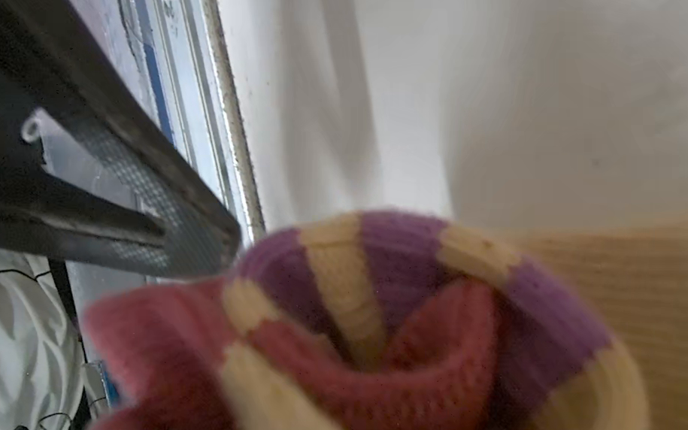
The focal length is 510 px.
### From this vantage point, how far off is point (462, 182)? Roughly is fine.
9 cm

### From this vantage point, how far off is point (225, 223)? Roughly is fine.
11 cm

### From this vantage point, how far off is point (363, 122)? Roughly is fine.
12 cm

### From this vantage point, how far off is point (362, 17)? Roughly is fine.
11 cm

